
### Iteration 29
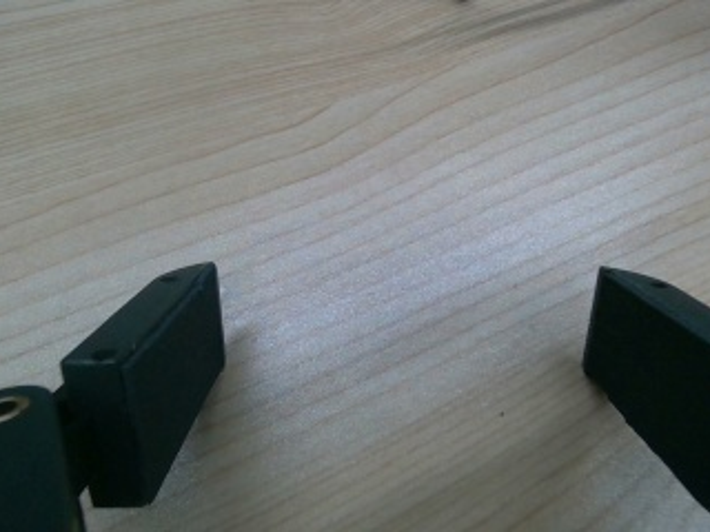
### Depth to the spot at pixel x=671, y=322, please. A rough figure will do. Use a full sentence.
From where the picture was taken, the spot at pixel x=671, y=322 is about 7 centimetres away.

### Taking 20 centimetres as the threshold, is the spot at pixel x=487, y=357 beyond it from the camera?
No.


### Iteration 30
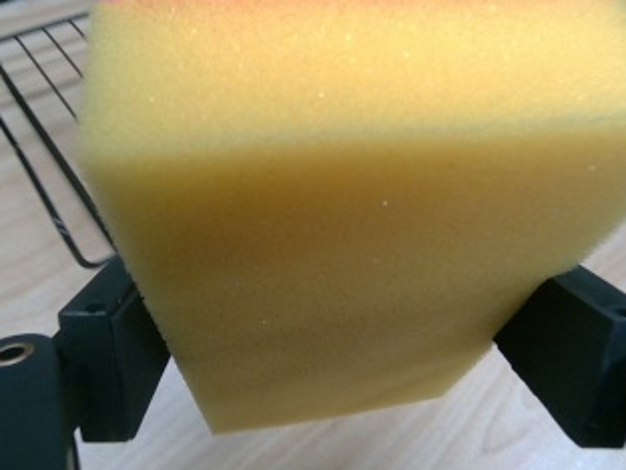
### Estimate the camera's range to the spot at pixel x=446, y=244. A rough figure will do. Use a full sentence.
The spot at pixel x=446, y=244 lies at roughly 5 centimetres from the camera.

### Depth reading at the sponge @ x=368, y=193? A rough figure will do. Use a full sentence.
In this image, the depth of the sponge @ x=368, y=193 is roughly 4 centimetres.

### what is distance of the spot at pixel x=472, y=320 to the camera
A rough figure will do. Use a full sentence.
The distance between the lens and the spot at pixel x=472, y=320 is 8 centimetres.

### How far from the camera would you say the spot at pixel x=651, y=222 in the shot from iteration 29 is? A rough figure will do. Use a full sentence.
The distance from the camera to the spot at pixel x=651, y=222 in the shot from iteration 29 is 12 centimetres.

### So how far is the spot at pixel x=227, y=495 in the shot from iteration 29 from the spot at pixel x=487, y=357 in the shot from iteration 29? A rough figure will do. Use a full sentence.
The straight-line distance between the spot at pixel x=227, y=495 in the shot from iteration 29 and the spot at pixel x=487, y=357 in the shot from iteration 29 is 6 centimetres.


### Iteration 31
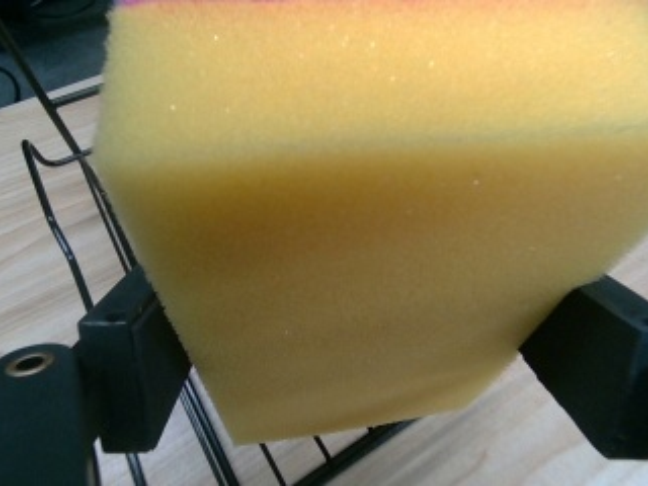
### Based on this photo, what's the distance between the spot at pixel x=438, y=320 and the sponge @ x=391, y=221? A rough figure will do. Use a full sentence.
As the crow flies, the spot at pixel x=438, y=320 to the sponge @ x=391, y=221 is 3 centimetres.

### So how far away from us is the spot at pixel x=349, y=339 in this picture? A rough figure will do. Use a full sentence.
The z-distance from the camera to the spot at pixel x=349, y=339 is 7 centimetres.

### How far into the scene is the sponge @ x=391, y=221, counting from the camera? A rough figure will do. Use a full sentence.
The distance from the camera to the sponge @ x=391, y=221 is 4 centimetres.


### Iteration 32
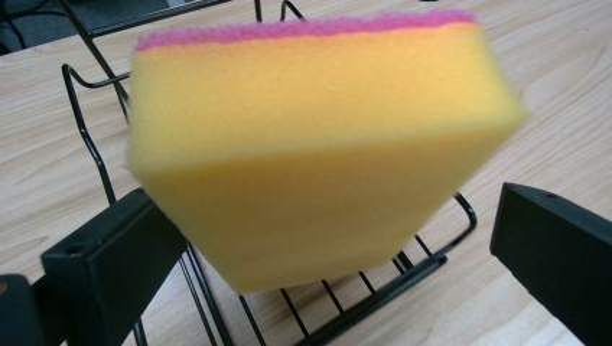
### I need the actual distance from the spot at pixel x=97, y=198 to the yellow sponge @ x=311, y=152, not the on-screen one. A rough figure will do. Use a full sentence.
The yellow sponge @ x=311, y=152 lies at a distance from the spot at pixel x=97, y=198 of about 20 centimetres.

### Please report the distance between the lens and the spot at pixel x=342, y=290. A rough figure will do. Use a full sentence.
The picture puts the spot at pixel x=342, y=290 at a depth of 17 centimetres.

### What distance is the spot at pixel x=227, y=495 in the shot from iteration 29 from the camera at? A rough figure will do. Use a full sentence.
The spot at pixel x=227, y=495 in the shot from iteration 29 appears at a camera distance of 9 centimetres.

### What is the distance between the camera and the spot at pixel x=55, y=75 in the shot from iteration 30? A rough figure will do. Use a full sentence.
The range from the camera to the spot at pixel x=55, y=75 in the shot from iteration 30 is 30 centimetres.

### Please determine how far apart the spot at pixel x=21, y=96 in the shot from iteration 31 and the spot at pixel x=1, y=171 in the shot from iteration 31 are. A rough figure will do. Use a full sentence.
Between the spot at pixel x=21, y=96 in the shot from iteration 31 and the spot at pixel x=1, y=171 in the shot from iteration 31, the distance is 141 centimetres.

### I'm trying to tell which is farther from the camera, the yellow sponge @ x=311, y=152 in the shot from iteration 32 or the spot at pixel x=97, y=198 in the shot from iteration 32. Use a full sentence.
Between the yellow sponge @ x=311, y=152 in the shot from iteration 32 and the spot at pixel x=97, y=198 in the shot from iteration 32, the greater distance from the camera belongs to the spot at pixel x=97, y=198 in the shot from iteration 32.

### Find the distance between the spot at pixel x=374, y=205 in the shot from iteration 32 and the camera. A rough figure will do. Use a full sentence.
The camera is separated from the spot at pixel x=374, y=205 in the shot from iteration 32 by 8 centimetres.

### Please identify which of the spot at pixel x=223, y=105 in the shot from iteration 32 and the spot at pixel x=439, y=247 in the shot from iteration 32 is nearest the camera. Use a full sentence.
Of the spot at pixel x=223, y=105 in the shot from iteration 32 and the spot at pixel x=439, y=247 in the shot from iteration 32, the camera is closer to the spot at pixel x=223, y=105 in the shot from iteration 32.

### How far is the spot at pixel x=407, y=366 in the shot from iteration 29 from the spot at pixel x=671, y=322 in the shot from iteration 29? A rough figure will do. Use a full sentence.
The estimated distance from the spot at pixel x=671, y=322 in the shot from iteration 29 to the spot at pixel x=407, y=366 in the shot from iteration 29 is 5 centimetres.

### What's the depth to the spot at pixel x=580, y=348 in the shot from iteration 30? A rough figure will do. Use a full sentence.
The camera is separated from the spot at pixel x=580, y=348 in the shot from iteration 30 by 7 centimetres.

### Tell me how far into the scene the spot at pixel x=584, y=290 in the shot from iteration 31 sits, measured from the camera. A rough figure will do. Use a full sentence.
The spot at pixel x=584, y=290 in the shot from iteration 31 sits 7 centimetres from the camera.

